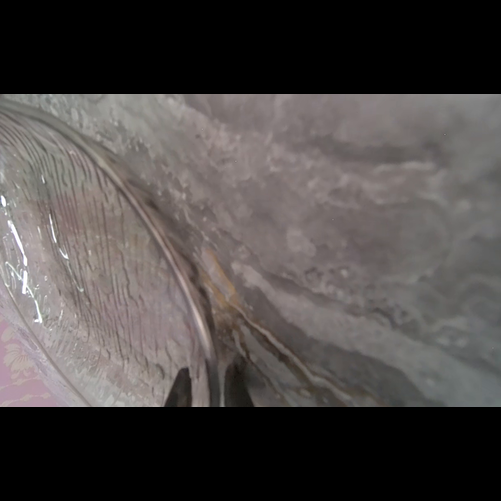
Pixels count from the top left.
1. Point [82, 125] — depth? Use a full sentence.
The image puts point [82, 125] at a depth of 8.2 centimeters.
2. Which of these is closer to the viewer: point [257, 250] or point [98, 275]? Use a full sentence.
The nearer to the camera, of point [257, 250] and point [98, 275], is point [257, 250].
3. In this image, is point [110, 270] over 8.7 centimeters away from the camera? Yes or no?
Yes
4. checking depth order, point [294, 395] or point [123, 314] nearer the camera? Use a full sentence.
Of point [294, 395] and point [123, 314], nearest the camera position is point [294, 395].
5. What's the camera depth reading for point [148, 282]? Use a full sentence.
Point [148, 282] appears at a camera distance of 10.0 centimeters.
